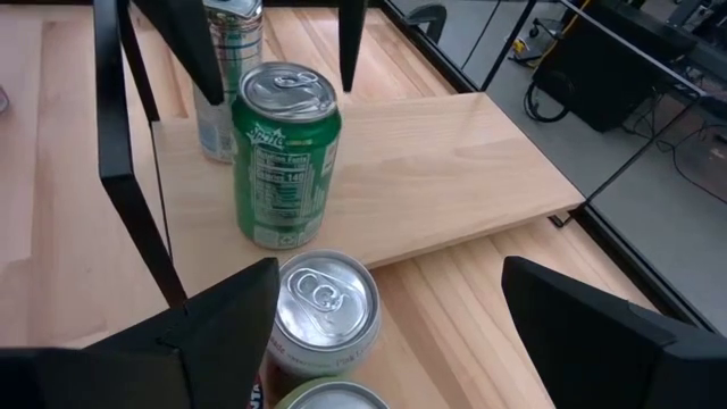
A gripper starting at the camera moves straight at a fixed speed. Which of the silver can at column 216, row 119 or the green can at column 286, row 117 takes less time to reach?
Answer: the green can
Dragging both straight at the camera, does the green can at column 286, row 117 reach it after the silver can at column 216, row 119?
Answer: no
If you covered the half of the photo that doesn't show the silver can at column 216, row 119, which half would stay visible, right or left?
Answer: left
